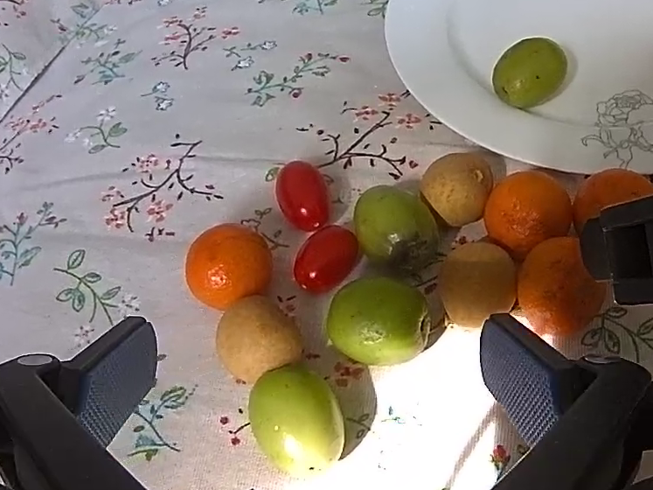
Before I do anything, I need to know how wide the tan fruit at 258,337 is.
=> Something like 26 mm.
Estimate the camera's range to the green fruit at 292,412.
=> The depth is 181 mm.
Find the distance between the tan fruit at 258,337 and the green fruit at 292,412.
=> Somewhere around 29 mm.
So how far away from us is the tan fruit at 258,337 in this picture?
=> It's about 202 mm away.
